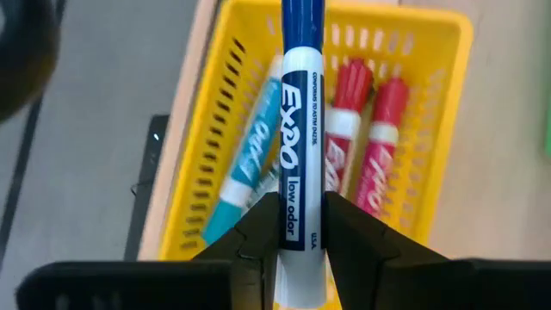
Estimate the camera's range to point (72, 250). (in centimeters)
125.1 centimeters.
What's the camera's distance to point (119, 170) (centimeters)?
122.3 centimeters.
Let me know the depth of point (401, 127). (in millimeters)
148 millimeters.
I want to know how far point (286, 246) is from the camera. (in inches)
3.7 inches.
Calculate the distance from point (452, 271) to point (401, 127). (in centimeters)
12.1 centimeters.
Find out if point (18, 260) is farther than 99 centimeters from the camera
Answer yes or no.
Yes.
